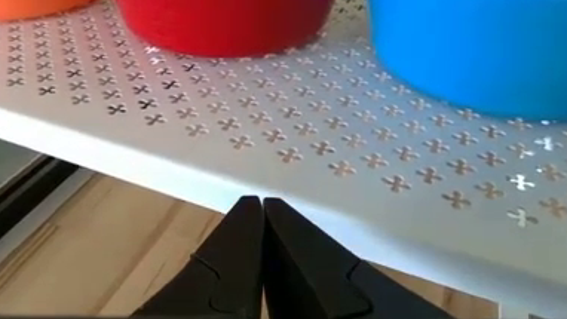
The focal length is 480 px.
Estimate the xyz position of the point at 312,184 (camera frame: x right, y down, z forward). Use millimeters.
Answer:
(8, 7, 144)

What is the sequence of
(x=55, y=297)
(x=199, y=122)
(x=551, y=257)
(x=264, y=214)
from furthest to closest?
(x=55, y=297) → (x=199, y=122) → (x=551, y=257) → (x=264, y=214)

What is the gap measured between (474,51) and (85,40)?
6.41 inches

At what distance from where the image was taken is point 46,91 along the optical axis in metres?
0.176

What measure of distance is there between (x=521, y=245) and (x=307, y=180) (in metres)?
0.057

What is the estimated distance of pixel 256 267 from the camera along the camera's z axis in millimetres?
72

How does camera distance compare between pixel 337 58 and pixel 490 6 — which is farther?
pixel 337 58

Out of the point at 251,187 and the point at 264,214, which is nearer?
the point at 264,214

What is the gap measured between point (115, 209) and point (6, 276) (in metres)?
0.087

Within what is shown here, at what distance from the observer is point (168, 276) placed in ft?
1.017

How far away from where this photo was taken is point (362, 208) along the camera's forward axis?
138 mm

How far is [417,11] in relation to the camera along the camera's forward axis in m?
0.169

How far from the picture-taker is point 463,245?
0.130 metres

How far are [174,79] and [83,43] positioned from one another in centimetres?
5.7

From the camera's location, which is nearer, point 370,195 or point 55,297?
point 370,195

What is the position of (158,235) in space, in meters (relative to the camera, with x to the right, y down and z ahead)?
(-0.090, 0.054, 0.337)

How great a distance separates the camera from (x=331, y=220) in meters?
0.137

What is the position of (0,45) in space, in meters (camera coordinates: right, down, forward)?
(-0.130, -0.053, 0.205)

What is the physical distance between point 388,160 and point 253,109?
5.1 cm

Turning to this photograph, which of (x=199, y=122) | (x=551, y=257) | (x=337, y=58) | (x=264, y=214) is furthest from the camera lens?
(x=337, y=58)

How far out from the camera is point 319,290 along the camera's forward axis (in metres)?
0.068

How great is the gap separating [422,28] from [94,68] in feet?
0.421

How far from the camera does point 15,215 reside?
33.1 cm
